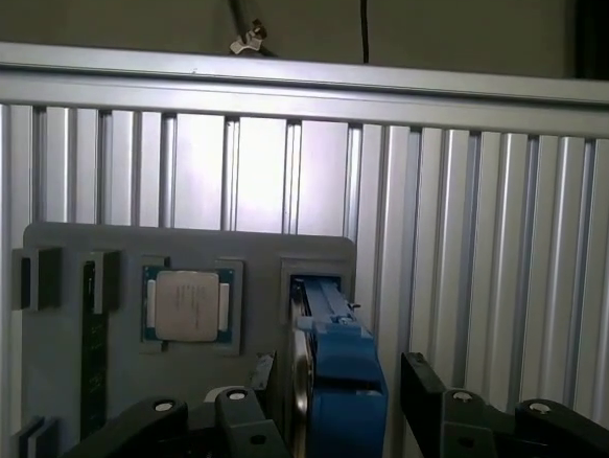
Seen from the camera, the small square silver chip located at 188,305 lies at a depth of 23.9 cm.
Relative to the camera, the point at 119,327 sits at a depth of 25.0 cm.
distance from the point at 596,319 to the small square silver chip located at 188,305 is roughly 27.1 cm
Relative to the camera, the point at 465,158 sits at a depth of 26.8 cm.
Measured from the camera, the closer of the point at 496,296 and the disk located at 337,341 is the disk located at 337,341.
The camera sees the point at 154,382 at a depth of 25.3 cm.
